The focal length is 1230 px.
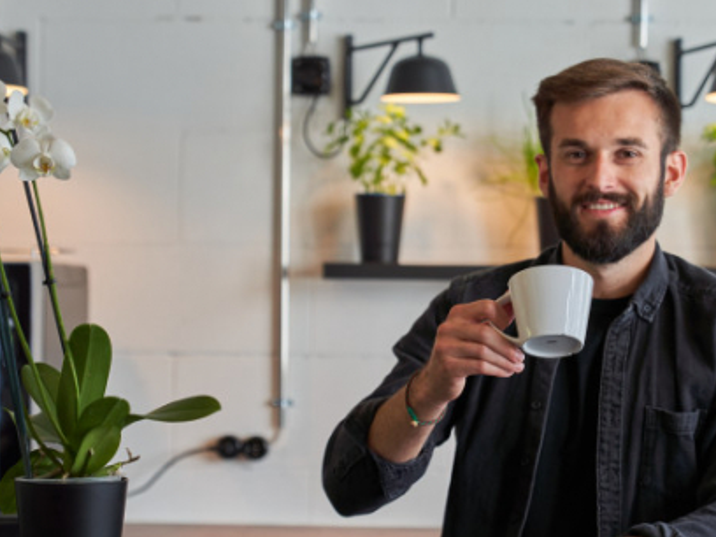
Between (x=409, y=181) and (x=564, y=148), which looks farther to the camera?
(x=409, y=181)

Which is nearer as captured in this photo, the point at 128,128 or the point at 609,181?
the point at 609,181

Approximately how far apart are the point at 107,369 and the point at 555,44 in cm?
194

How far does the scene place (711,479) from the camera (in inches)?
58.3

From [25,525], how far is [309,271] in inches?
71.7

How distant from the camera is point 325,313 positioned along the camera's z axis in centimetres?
289

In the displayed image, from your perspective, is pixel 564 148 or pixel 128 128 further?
pixel 128 128

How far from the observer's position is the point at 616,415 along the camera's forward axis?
163 cm

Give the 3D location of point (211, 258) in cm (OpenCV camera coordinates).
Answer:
(-34, -2, 292)

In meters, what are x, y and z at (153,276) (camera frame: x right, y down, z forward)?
(-0.48, 0.02, 2.93)

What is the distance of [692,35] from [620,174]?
51.9 inches

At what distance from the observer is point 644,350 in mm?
1667

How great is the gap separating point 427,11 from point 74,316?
3.51ft

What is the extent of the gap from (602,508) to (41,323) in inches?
54.8

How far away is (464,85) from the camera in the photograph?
288 centimetres

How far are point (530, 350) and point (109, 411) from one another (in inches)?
15.3

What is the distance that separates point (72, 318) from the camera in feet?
9.02

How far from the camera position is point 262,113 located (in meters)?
2.93

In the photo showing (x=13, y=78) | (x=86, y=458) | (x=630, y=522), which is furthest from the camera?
(x=13, y=78)

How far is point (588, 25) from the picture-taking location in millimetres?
2868

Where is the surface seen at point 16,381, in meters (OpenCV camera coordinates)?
(-0.30, 0.10, 1.10)

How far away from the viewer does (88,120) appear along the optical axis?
9.67 ft

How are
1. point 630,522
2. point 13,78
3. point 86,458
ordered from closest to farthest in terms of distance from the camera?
1. point 86,458
2. point 630,522
3. point 13,78
